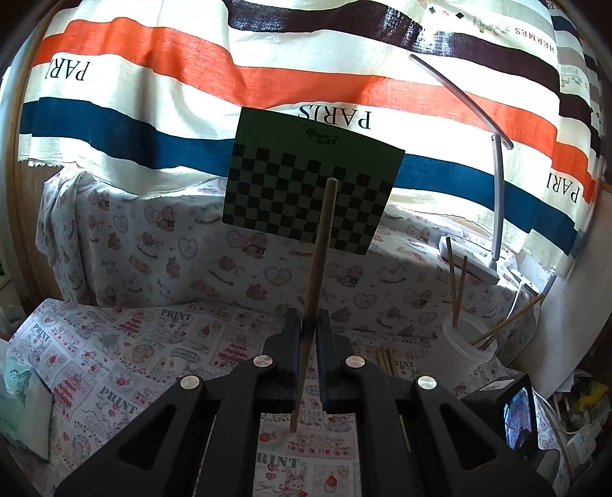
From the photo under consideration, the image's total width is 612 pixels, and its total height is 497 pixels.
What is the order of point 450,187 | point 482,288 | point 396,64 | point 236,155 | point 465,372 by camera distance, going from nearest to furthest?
point 236,155 < point 465,372 < point 396,64 < point 482,288 < point 450,187

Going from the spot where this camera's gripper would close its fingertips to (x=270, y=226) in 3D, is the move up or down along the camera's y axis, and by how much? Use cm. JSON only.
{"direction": "up", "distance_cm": 6.8}

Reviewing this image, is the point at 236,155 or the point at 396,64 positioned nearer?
the point at 236,155

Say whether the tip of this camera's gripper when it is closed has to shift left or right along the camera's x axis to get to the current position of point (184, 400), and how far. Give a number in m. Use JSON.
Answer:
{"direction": "left", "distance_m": 0.038}

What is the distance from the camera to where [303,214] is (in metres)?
0.25

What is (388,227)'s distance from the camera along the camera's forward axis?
0.40 m

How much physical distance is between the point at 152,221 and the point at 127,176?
0.254 feet

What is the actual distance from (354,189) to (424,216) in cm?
23.5

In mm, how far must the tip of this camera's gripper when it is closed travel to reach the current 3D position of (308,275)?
184

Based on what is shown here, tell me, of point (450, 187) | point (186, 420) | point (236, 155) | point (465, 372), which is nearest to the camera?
point (186, 420)

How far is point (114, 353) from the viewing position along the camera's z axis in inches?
8.02

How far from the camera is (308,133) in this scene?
0.21 meters

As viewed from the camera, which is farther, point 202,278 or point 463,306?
point 463,306

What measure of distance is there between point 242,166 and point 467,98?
370mm

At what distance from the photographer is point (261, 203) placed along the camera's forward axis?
24.7cm

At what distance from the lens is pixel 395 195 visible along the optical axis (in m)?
0.38

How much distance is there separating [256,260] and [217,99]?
0.721ft

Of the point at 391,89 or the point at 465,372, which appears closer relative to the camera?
the point at 465,372

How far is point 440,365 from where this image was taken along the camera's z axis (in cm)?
26.4

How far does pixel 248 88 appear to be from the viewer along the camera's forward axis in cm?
24.4

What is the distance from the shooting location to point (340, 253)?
299 millimetres

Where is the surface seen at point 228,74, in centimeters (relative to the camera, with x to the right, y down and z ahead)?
(-9.5, -22.6, 21.8)

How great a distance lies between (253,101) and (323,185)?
158mm

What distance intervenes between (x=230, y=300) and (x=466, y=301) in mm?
402

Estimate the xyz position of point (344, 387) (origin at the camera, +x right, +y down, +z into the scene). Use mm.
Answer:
(14, 45, 71)

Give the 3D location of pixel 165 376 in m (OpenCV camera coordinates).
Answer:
(-0.158, 0.138, 0.208)

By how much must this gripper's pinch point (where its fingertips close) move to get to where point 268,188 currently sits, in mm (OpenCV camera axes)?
(-38, -105, 107)
